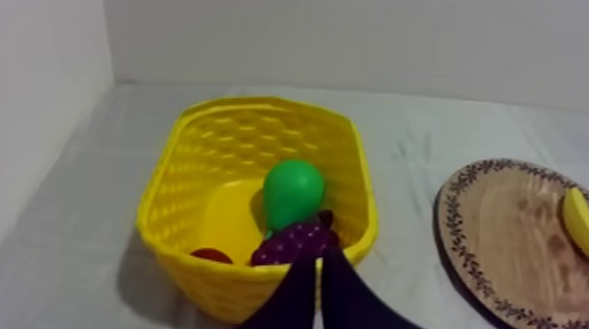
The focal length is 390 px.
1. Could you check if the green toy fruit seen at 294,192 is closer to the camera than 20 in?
yes
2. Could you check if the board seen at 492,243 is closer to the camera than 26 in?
yes
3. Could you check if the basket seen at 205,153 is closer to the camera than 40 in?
yes
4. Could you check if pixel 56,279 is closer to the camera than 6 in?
no
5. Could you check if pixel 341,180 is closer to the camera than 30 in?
yes
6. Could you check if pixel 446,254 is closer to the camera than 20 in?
yes
